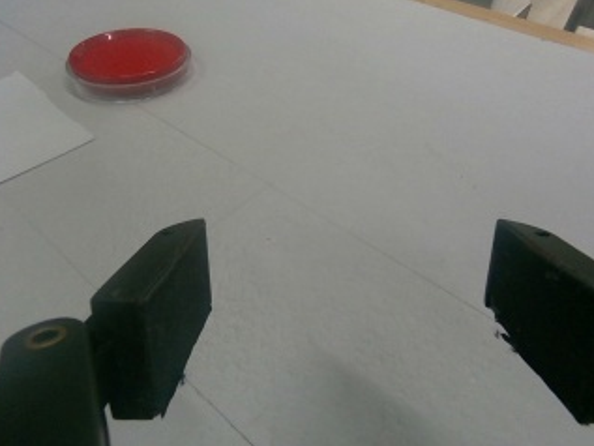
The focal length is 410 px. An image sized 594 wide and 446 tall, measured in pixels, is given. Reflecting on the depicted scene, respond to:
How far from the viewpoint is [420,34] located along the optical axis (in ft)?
1.13

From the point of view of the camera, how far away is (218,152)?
0.23m

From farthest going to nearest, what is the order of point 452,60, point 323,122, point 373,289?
point 452,60 → point 323,122 → point 373,289

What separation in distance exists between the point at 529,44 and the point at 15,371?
40.4cm

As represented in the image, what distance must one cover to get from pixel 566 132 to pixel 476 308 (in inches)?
6.24

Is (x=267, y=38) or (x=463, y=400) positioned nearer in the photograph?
(x=463, y=400)

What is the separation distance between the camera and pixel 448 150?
234 millimetres

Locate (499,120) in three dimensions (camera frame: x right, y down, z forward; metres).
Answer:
(0.130, -0.066, 0.256)

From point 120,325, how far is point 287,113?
0.699 ft

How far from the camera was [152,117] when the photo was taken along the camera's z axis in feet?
0.83

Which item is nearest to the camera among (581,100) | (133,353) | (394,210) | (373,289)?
(133,353)

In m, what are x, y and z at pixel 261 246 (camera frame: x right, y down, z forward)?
(-0.016, 0.010, 0.184)

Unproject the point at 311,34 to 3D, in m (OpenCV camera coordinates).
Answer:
(0.013, -0.158, 0.341)

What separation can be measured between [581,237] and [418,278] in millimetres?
88

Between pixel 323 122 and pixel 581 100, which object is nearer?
pixel 323 122

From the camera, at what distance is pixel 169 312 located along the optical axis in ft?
0.24

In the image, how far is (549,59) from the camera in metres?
0.32

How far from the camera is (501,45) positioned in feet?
1.09

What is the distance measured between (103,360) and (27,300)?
0.12 metres

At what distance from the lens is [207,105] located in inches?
10.30

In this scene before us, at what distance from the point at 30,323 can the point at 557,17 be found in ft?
8.40

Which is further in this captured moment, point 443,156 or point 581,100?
point 581,100

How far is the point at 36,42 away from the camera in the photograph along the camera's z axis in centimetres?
31.8
